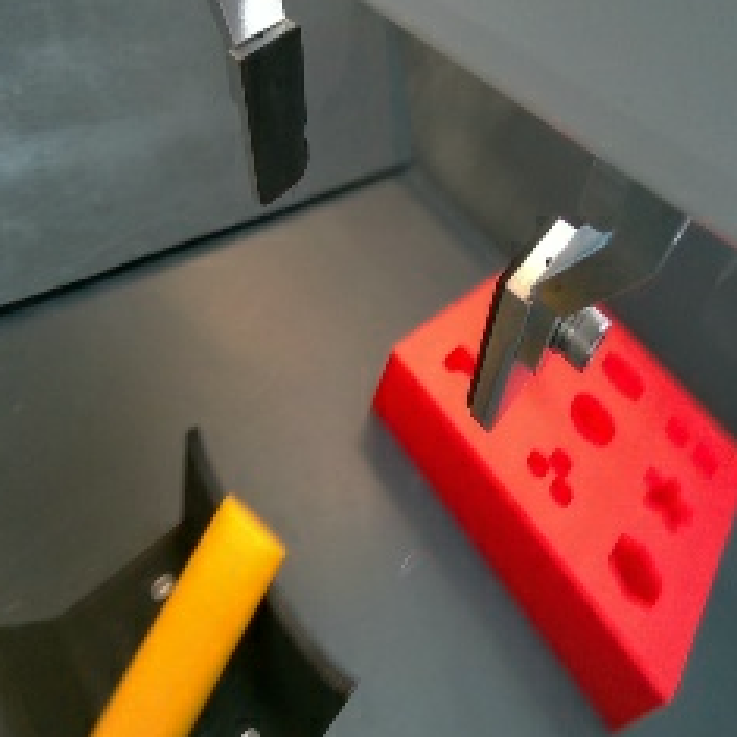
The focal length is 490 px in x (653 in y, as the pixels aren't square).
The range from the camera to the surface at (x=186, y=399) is 33.7 cm.
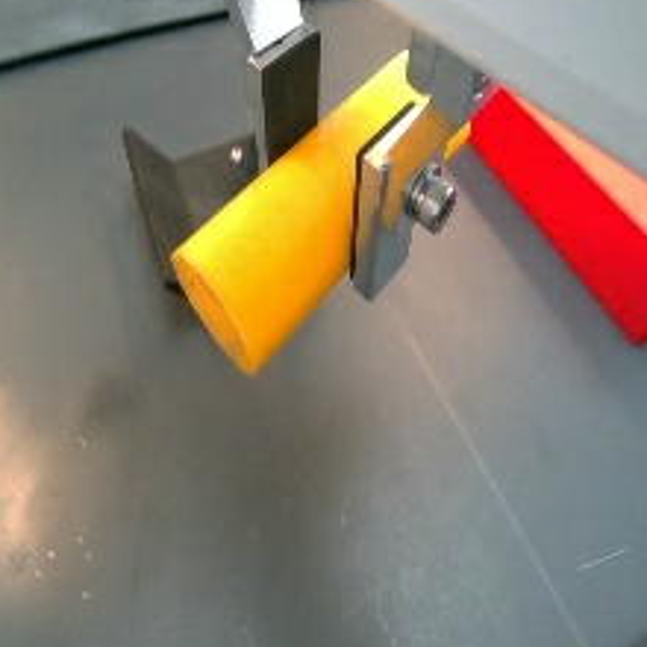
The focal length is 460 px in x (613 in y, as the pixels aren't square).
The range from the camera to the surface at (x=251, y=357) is 13.1 cm.
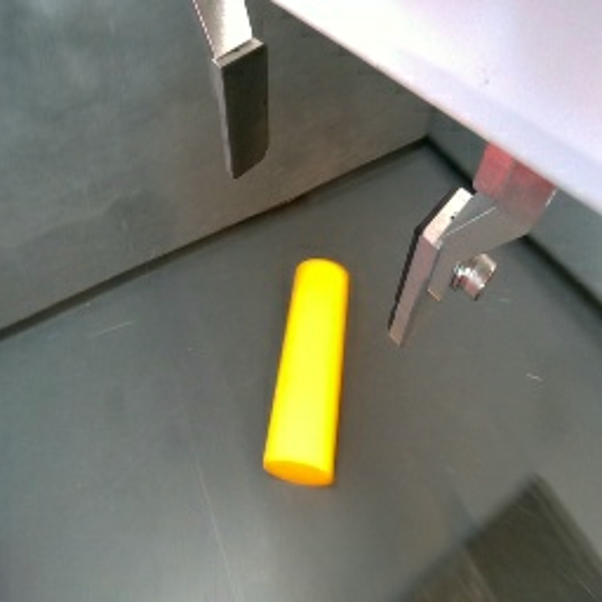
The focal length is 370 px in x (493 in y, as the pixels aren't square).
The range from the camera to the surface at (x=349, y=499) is 18.5 cm.
